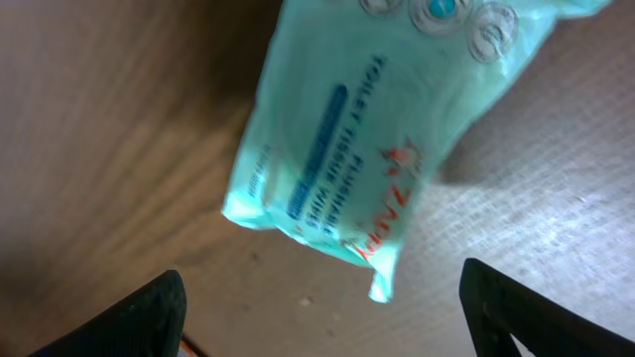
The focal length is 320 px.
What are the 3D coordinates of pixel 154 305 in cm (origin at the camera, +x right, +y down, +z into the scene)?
(-4.0, 3.2, 7.9)

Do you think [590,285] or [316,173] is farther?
[590,285]

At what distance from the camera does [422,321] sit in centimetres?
14.8

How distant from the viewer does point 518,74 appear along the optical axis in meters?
0.103

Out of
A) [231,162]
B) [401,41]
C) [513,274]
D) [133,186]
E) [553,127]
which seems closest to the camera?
[401,41]

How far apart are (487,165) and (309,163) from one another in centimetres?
6.6

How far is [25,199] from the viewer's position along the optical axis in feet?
0.690

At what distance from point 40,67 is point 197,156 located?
0.099m

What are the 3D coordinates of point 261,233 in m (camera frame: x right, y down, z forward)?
(-0.026, 0.028, 0.159)

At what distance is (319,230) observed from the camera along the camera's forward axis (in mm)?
105

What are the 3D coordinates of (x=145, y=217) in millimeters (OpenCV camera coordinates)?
(-96, 23, 181)

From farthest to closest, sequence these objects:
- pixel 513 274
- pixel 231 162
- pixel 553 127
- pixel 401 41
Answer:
pixel 231 162 > pixel 513 274 > pixel 553 127 > pixel 401 41

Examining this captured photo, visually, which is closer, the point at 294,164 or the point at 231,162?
the point at 294,164

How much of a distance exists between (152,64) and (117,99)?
0.030 meters

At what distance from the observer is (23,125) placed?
0.185m

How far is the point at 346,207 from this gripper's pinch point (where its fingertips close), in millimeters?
28

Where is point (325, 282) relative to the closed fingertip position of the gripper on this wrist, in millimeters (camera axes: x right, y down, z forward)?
(6, 17, 63)

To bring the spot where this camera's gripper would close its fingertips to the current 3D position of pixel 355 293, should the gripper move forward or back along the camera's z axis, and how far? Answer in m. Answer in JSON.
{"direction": "forward", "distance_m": 0.059}

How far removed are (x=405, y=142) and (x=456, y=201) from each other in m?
0.049

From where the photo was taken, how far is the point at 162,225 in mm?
179

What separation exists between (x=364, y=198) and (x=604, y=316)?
0.109 meters

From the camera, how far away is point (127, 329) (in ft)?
0.225

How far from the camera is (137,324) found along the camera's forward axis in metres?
0.072

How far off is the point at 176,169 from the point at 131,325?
0.337 ft

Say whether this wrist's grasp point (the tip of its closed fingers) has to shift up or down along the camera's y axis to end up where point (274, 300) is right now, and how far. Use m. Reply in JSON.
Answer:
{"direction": "down", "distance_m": 0.032}

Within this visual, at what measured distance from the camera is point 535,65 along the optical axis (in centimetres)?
10.1
